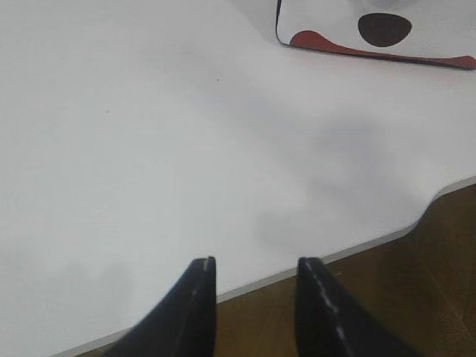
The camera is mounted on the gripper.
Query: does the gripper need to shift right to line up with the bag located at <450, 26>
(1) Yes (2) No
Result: 1
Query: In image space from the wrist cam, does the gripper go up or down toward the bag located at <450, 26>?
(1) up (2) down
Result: 1
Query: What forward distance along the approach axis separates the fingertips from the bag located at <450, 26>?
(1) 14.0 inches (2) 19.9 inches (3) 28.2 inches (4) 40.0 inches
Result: 1
